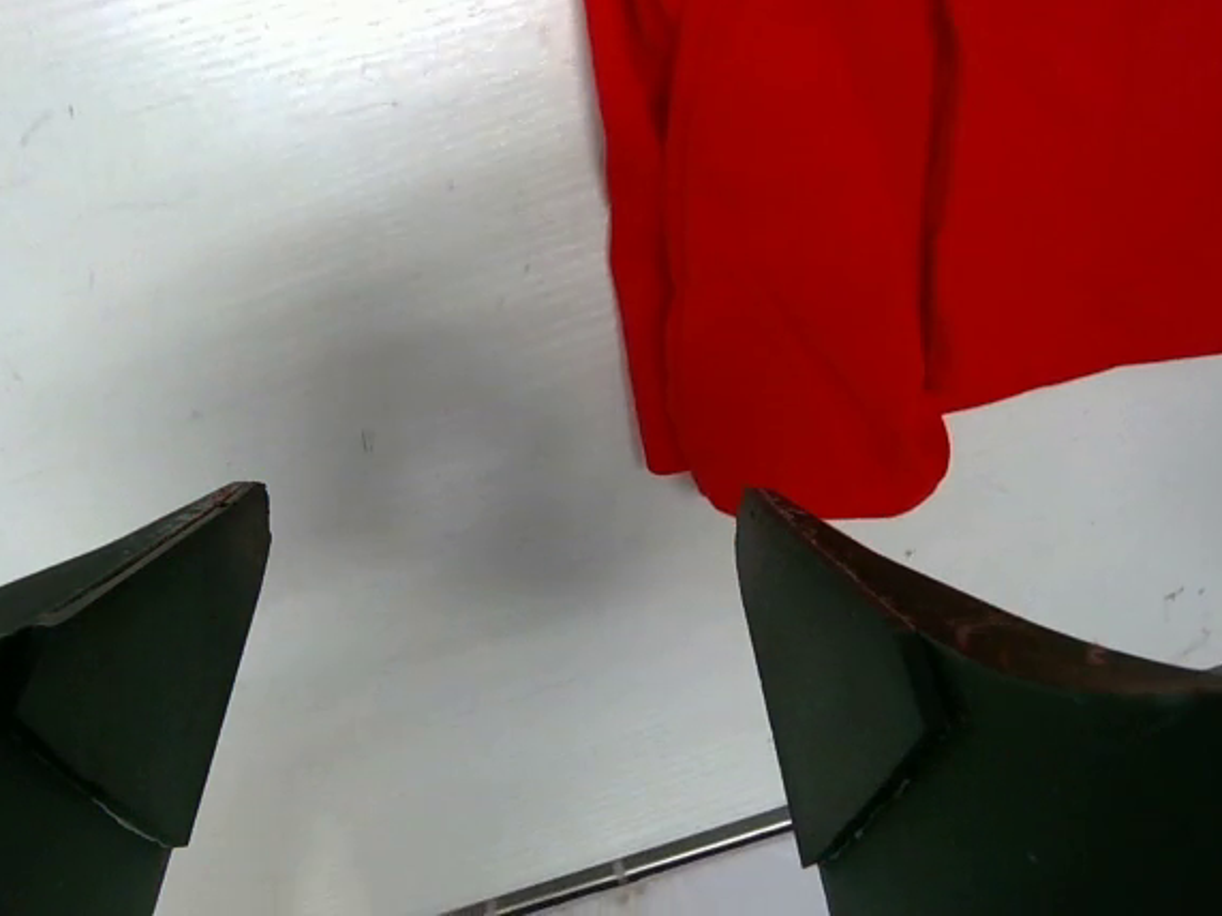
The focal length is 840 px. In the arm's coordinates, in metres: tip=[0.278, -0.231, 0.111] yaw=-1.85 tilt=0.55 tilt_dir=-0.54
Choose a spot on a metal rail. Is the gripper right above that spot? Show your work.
Metal rail: at (630, 863)
Going straight down, the gripper lands at: (458, 349)
Gap right in the picture ≈ 0.061 m
Gap up in the picture ≈ -0.217 m
Picture right, in the arm's axes = (cos(yaw), sin(yaw)) = (cos(-1.85), sin(-1.85)) = (-0.276, -0.961)
Picture up, in the arm's axes = (-sin(yaw), cos(yaw)) = (0.961, -0.276)
Move = gap right × picture right + gap up × picture up = 0.061 × (-0.276, -0.961) + (-0.217) × (0.961, -0.276) = (-0.225, 0.001) m
Goal = tip + move = (0.278, -0.231) + (-0.225, 0.001) = (0.053, -0.230) m
Distance to move = √((-0.225)² + 0.001²) = 0.225 m
Lined up (within 0.02 m)? 0.225 ≥ 0.02, so no
